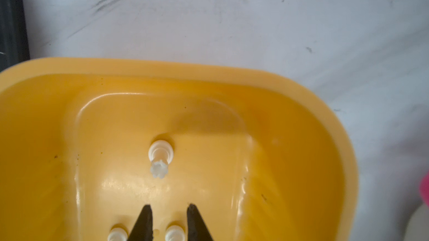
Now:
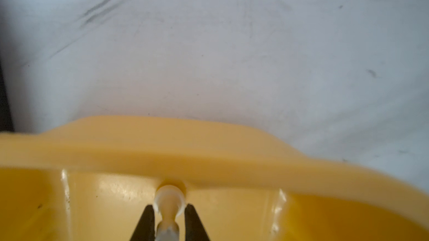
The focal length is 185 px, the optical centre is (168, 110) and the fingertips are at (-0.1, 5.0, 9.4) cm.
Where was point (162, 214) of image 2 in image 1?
[155, 156]
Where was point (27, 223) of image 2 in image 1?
[46, 167]
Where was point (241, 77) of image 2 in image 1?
[214, 53]
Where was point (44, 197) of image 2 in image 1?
[59, 151]
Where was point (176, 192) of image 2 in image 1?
[166, 145]
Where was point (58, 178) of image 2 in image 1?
[71, 137]
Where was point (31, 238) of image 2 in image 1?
[48, 182]
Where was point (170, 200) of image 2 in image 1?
[161, 150]
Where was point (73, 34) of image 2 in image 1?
[87, 20]
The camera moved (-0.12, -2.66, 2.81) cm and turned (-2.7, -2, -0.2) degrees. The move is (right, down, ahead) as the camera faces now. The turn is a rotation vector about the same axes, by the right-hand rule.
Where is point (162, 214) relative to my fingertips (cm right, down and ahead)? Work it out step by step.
In image 1: (155, 156)
Lens distortion: small
Without the rotation = (155, 156) rotated by (2.7, 2, 0.2) degrees = (161, 147)
Disparity in y = 147 − 214 = -67 px
Pixels from centre = 147 − 110 = 37 px
Depth = (focal length × move down − pixels from centre × move ahead) ÷ disparity = (185 × (-2.66) − 37 × 2.81) ÷ (-67) = (-492.1 − 103.97) ÷ (-67) = -596.07 ÷ (-67) = 8.9 cm
Right of the camera ≈ -0.3 cm
Down from the camera ≈ 4.7 cm
From the fingertips = (right, down, depth) − fingertips = (-0.3, 4.7, 8.9) − (-0.1, 5.0, 9.4) = (-0.2, -0.3, -0.5) cm
If I closed now, would that point be between the fingertips? yes
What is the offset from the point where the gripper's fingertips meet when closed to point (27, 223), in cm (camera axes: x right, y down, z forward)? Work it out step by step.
In image 1: (46, 167)
Lens distortion: small
Without the rotation = (46, 167) rotated by (2.7, 2, 0.2) degrees = (56, 156)
Disparity in y = 156 − 223 = -67 px
Pixels from centre = 156 − 110 = 46 px
Depth = (focal length × move down − pixels from centre × move ahead) ÷ disparity = (185 × (-2.66) − 46 × 2.81) ÷ (-67) = (-492.1 − 129.26) ÷ (-67) = -621.36 ÷ (-67) = 9.3 cm
Right of the camera ≈ -7.1 cm
Down from the camera ≈ 5.3 cm
From the fingertips = (right, down, depth) − fingertips = (-7.1, 5.3, 9.3) − (-0.1, 5.0, 9.4) = (-7.0, 0.3, -0.1) cm
If I closed now, would that point be between the fingertips? no
